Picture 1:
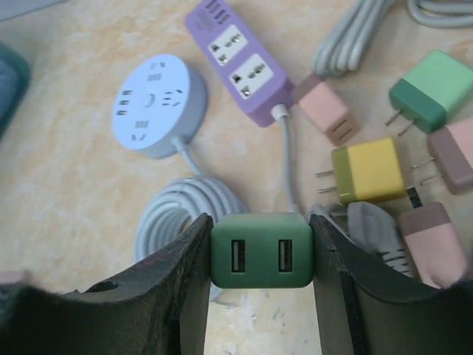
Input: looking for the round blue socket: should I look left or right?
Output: Left.
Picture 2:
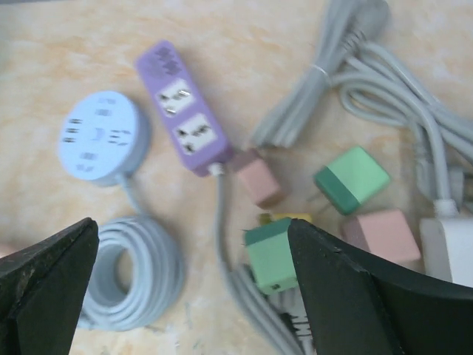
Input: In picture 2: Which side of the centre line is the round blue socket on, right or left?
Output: Left.
